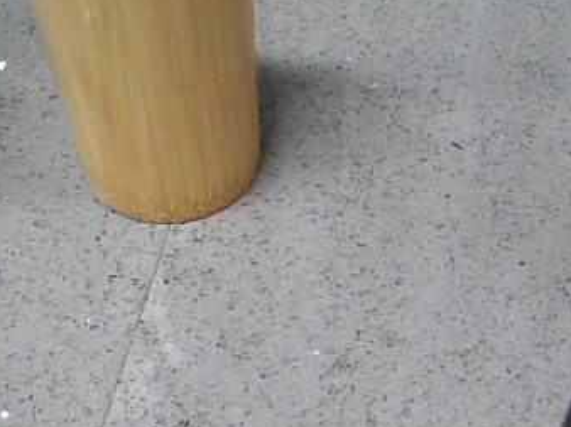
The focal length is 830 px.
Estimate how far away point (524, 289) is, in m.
0.35
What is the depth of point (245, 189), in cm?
37.7
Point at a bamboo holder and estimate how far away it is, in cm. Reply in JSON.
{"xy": [144, 9], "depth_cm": 27.7}
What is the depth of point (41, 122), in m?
0.40
